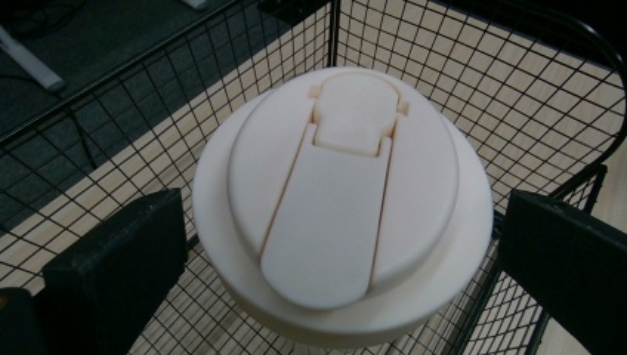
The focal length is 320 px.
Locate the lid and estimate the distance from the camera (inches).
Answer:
(343, 200), 2.8 inches
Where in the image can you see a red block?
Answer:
Not visible.
